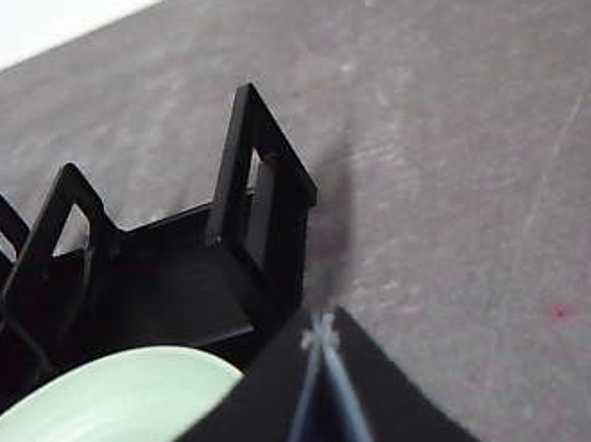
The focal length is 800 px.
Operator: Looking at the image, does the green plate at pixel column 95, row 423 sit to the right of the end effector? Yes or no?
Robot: no
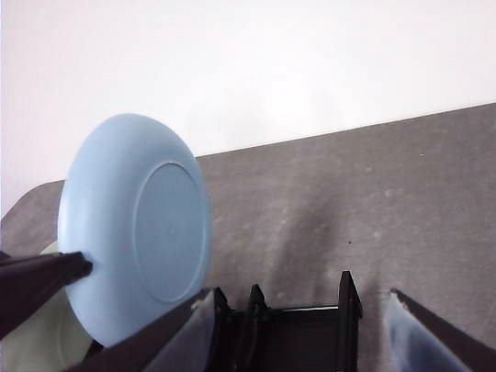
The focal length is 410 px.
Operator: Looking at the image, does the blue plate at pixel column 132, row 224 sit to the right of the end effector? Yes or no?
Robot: no
